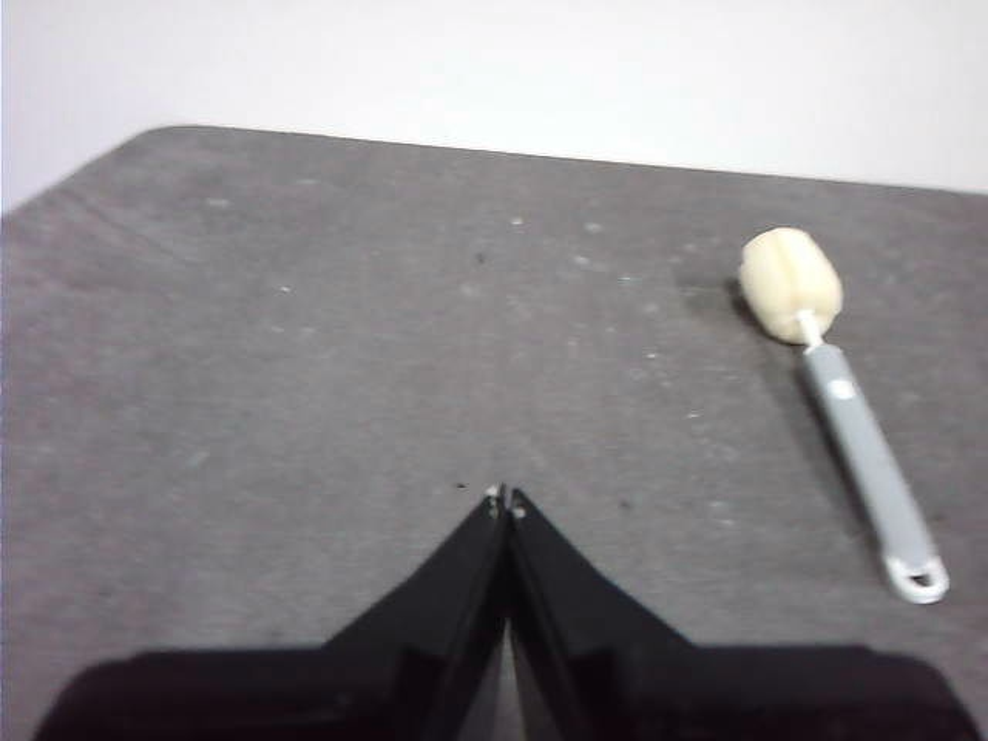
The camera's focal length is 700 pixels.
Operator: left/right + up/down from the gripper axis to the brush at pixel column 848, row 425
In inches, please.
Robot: right 6.6 in; down 2.9 in
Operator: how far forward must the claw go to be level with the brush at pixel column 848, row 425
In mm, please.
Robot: 199 mm
